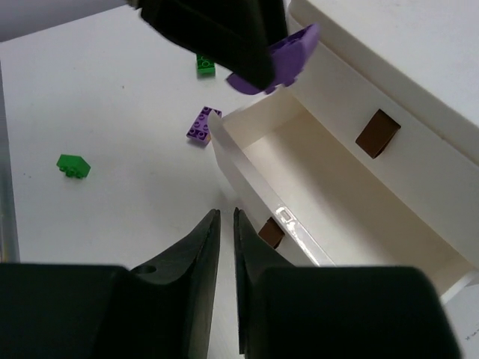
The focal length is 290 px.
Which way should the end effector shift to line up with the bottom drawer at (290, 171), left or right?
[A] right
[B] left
A
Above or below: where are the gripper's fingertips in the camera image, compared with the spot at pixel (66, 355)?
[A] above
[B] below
A
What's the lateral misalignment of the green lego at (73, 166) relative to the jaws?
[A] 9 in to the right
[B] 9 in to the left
B
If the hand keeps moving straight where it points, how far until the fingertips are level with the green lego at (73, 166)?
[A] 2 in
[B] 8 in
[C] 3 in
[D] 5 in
B
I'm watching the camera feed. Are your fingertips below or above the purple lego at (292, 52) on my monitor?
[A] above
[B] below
B
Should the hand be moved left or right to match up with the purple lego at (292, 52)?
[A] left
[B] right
B
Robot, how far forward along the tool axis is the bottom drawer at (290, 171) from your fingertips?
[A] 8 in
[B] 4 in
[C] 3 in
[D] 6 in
D
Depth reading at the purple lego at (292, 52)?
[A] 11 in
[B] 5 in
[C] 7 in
C
